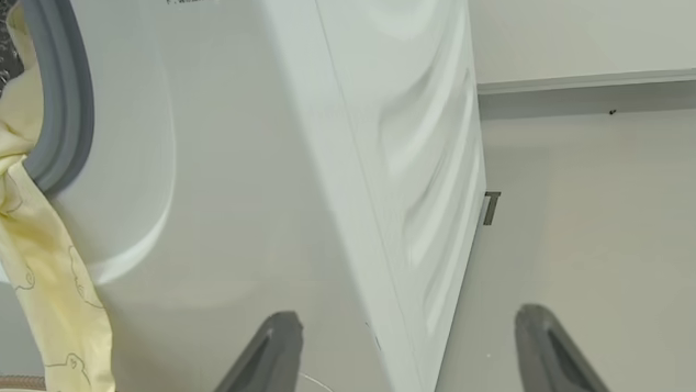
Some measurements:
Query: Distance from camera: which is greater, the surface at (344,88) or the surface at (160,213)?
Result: surface at (160,213)
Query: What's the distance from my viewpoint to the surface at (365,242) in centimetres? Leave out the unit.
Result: 36.9
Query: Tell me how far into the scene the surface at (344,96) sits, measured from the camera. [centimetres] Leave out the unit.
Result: 33.9
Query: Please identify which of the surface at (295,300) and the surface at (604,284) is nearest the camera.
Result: surface at (295,300)
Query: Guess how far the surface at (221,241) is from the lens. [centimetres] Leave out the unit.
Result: 37.8
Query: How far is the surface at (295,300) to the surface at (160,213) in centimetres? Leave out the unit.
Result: 11.4
